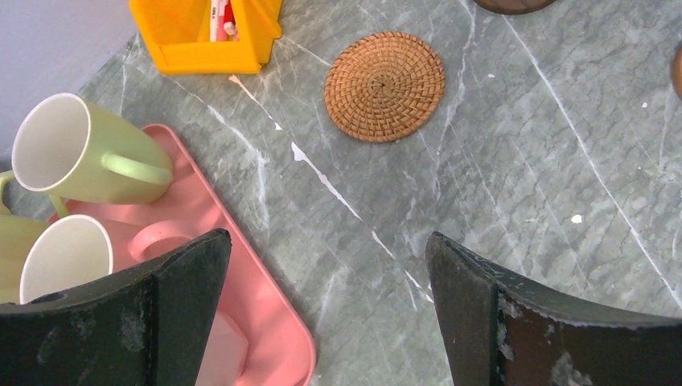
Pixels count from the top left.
(1) With the least rotation, the arm should get the pale green cup at (86, 158) off the edge of the image. Should the camera yaw left or right?
Solution: Right.
(2) Swiping the pale green cup at (86, 158) toward the gripper: left or right, from the camera's view?
Solution: Right.
(3) A puck slides from the yellow bin at (171, 22) horizontally toward the left border of the image. Will it go over the image's central vertical line?
Solution: No.
